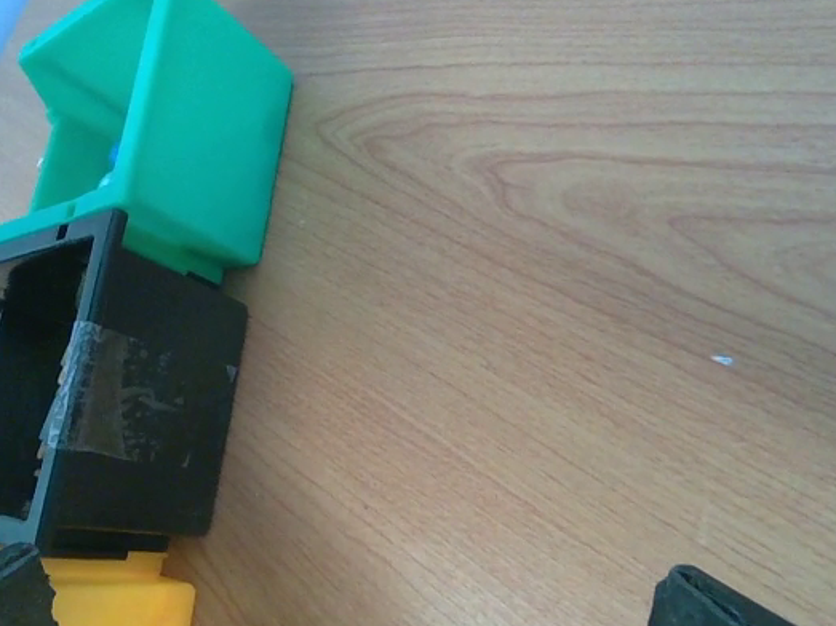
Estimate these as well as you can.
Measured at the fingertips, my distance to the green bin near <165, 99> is 8.4 inches.
